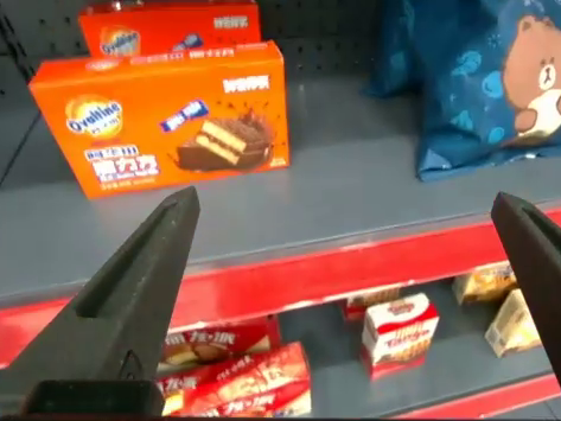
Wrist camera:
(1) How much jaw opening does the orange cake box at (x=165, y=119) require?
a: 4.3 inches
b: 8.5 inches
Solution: a: 4.3 inches
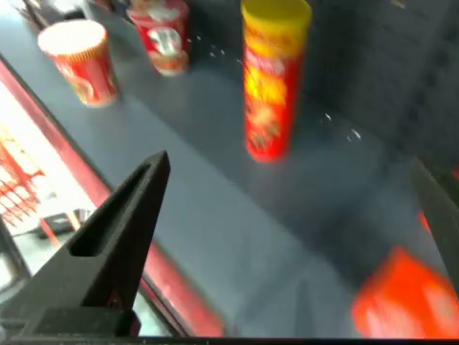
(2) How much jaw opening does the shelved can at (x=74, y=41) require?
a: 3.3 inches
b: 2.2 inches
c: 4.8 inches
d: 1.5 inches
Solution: a: 3.3 inches
